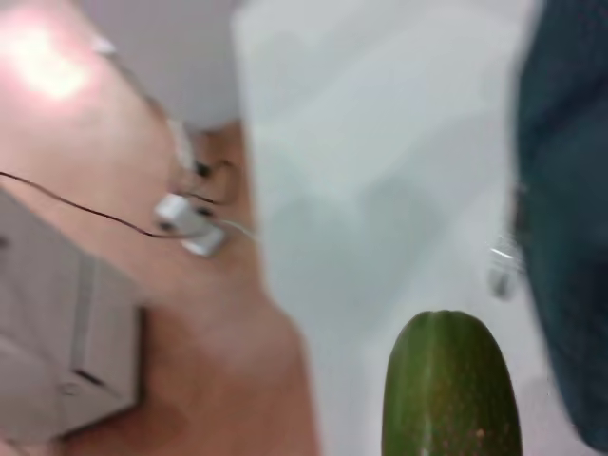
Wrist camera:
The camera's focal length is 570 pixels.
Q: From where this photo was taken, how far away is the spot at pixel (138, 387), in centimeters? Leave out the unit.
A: 108.4
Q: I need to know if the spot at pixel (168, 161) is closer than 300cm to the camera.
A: yes
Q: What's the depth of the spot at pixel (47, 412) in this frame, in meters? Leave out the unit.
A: 0.960
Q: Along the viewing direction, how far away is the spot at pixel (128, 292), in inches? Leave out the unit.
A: 45.9
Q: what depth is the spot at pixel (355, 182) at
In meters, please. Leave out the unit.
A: 0.382
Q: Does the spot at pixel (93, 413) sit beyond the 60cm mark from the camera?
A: yes
